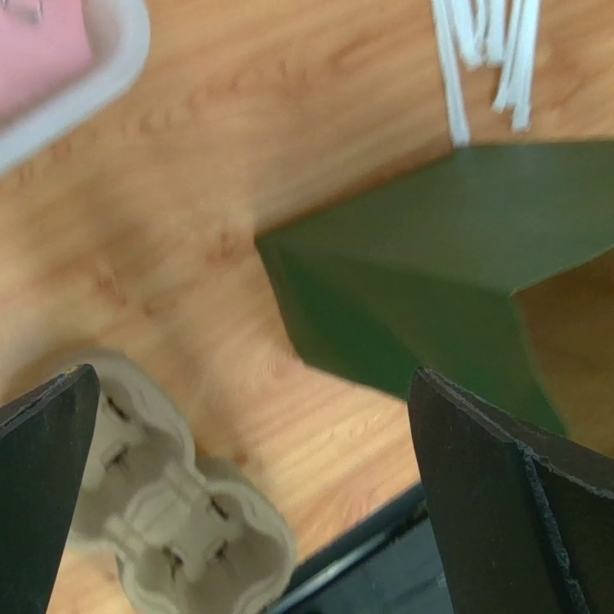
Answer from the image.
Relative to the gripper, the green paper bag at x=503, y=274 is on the right.
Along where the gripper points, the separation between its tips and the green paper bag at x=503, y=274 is 6 centimetres.
